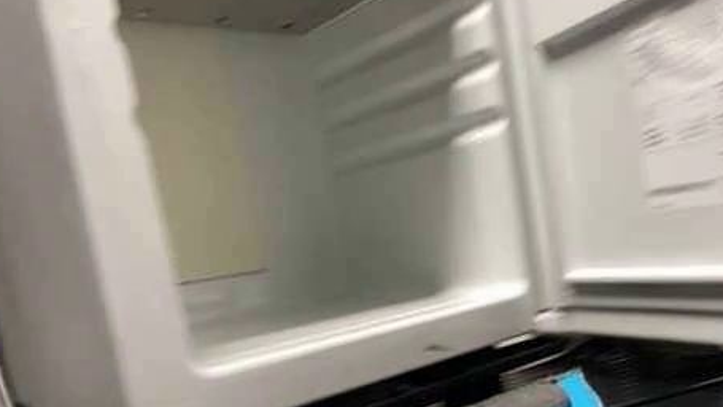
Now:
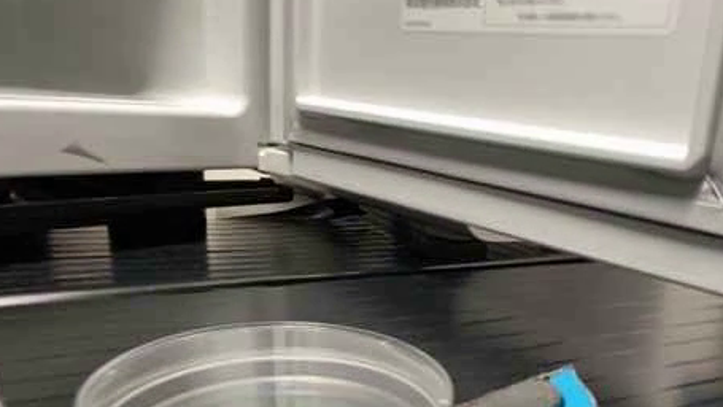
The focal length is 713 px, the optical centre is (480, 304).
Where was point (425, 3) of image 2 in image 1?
[664, 192]
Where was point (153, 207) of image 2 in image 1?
[476, 378]
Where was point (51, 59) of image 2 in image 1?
[361, 280]
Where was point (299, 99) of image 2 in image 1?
[566, 274]
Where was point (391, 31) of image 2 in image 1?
[639, 214]
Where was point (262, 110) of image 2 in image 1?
[535, 287]
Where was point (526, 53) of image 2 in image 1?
out of view
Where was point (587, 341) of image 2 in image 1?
out of view
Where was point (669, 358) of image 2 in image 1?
out of view
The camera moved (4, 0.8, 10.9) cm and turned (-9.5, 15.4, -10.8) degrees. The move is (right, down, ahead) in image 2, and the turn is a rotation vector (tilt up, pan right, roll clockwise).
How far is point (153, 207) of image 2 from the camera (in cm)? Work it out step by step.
In image 1: (476, 378)
Lens distortion: small
Corrected for the turn = (476, 378) rotated by (9.5, -15.4, 10.8) degrees = (277, 239)
Parallax in x = 277 - 153 = 124 px
Pixels from centre = 277 - 480 = -203 px
Depth = (focal length * move right - pixels from centre * move ahead) / parallax = (713 * 4 - (-203) * 10.9) / 124 = (2852 - (-2212.7)) / 124 = 5064.7 / 124 = 40.8 cm
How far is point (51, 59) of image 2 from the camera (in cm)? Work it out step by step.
In image 1: (361, 280)
Lens distortion: small
Corrected for the turn = (361, 280) rotated by (9.5, -15.4, 10.8) degrees = (164, 108)
Parallax in x = 164 - 51 = 113 px
Pixels from centre = 164 - 480 = -316 px
Depth = (focal length * move right - pixels from centre * move ahead) / parallax = (713 * 4 - (-316) * 10.9) / 113 = (2852 - (-3444.4)) / 113 = 6296.4 / 113 = 55.7 cm
